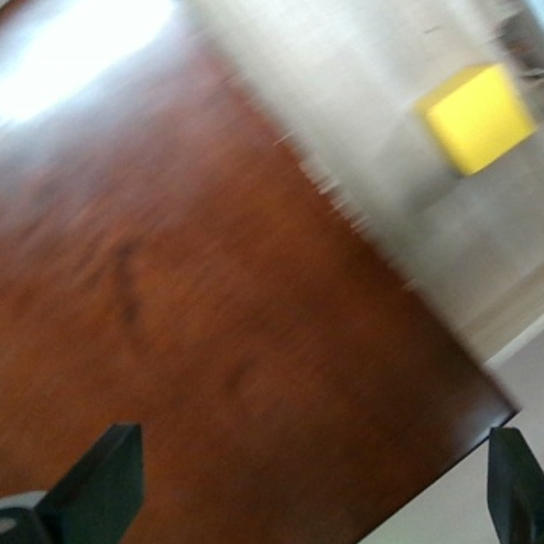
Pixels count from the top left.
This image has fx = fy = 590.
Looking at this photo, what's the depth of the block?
375 millimeters
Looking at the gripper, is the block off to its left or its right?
Right
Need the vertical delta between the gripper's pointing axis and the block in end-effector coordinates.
Up by 108 millimeters
